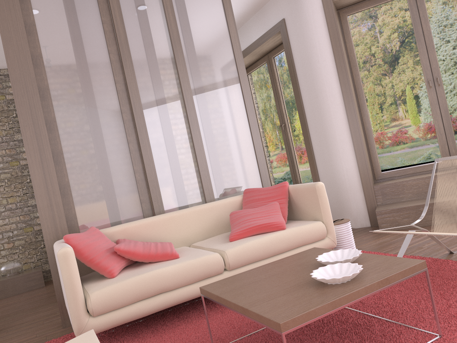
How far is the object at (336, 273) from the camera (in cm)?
188.6
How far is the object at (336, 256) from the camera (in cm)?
215.4
